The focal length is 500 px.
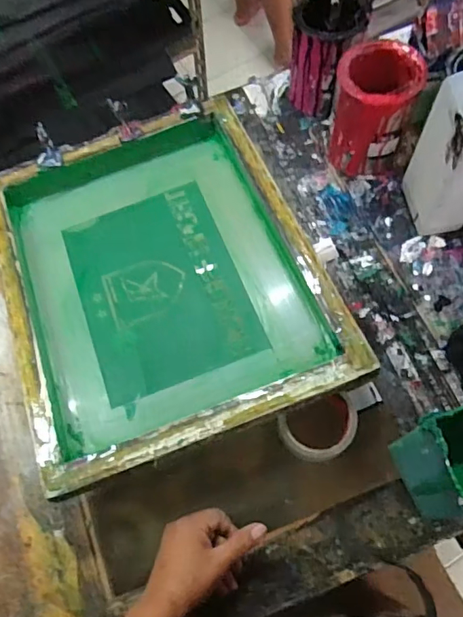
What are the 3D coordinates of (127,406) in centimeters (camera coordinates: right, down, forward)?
(-13.0, 12.2, 61.9)

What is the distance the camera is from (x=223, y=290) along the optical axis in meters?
0.698

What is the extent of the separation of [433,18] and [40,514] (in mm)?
815

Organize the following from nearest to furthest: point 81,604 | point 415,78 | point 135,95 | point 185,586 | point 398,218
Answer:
1. point 185,586
2. point 81,604
3. point 415,78
4. point 398,218
5. point 135,95

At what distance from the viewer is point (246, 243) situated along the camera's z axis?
2.375ft

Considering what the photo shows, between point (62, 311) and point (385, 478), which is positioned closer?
point (385, 478)

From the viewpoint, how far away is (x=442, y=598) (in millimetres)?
1261

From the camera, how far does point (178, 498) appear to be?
62.9cm

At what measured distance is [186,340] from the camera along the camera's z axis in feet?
2.190

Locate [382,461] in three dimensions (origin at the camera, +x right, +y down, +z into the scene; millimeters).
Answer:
(187, 190, 615)

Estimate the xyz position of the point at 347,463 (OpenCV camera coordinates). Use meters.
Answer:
(0.143, 0.192, 0.616)

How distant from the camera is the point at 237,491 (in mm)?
629

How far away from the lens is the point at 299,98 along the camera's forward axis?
0.825 meters

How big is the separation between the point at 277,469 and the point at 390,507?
14.0cm

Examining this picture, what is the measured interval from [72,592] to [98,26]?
170.3 centimetres

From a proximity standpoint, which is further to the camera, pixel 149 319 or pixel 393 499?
pixel 149 319

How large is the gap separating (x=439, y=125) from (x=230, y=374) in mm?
389

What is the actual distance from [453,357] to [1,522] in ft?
2.011

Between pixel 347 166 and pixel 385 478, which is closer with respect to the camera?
pixel 385 478

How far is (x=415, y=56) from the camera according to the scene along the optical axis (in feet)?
2.164

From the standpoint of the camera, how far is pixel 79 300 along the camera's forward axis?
0.709m

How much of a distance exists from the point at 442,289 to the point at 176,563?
0.482 m

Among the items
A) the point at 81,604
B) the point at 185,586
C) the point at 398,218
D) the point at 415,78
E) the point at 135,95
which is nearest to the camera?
the point at 185,586
